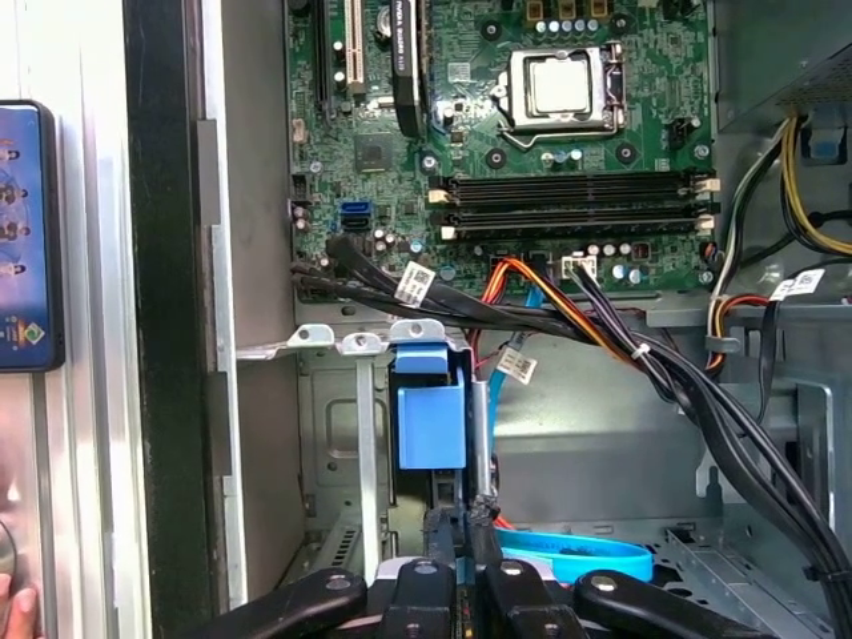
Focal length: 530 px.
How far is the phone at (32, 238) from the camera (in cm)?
32.5
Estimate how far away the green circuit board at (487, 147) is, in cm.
30.7
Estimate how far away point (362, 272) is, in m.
0.254
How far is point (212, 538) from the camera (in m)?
0.156
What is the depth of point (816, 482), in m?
0.288
